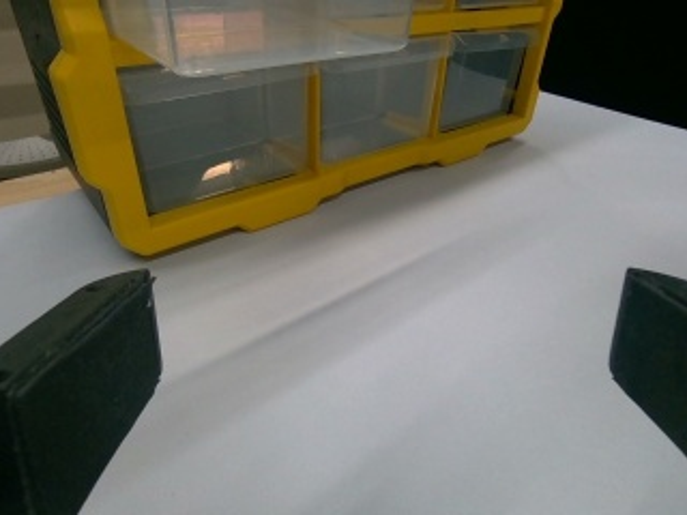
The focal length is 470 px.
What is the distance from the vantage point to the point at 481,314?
0.819 feet

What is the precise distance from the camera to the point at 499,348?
229mm

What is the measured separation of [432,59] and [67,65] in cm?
23.8

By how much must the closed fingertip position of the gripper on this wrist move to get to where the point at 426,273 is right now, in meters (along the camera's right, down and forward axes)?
(0.041, 0.002, 0.164)

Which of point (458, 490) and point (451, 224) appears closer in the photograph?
point (458, 490)

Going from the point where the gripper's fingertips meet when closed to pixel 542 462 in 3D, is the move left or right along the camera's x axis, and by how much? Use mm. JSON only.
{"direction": "right", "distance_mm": 69}

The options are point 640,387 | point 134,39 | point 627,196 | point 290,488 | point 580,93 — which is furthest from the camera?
point 580,93

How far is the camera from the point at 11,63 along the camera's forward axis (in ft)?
3.407

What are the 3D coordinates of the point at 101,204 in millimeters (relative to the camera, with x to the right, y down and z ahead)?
(-138, -30, 263)

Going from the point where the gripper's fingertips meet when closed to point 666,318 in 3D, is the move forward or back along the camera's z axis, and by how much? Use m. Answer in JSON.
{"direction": "back", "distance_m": 0.042}

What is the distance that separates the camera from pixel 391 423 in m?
0.191

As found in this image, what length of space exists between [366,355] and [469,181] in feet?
0.721

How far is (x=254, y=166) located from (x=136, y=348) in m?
0.234

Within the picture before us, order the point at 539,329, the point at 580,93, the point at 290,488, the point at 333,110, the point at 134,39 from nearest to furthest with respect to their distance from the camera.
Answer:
the point at 290,488
the point at 134,39
the point at 539,329
the point at 333,110
the point at 580,93

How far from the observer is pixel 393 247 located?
0.299m

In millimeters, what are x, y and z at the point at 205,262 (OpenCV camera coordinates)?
(-82, 3, 276)

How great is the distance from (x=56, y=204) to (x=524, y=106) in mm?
411

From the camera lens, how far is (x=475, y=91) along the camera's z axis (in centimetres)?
40.9

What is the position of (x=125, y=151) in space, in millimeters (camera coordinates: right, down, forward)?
(-108, -53, 228)

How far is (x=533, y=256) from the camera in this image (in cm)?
29.8

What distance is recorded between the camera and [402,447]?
18.2cm

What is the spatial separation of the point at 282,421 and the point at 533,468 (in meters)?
0.099

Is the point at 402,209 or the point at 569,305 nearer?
the point at 569,305

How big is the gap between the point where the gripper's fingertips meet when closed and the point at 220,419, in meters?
0.110

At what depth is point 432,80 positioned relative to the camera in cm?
36.2

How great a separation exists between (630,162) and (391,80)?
254 mm

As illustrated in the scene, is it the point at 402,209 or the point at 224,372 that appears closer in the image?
the point at 224,372
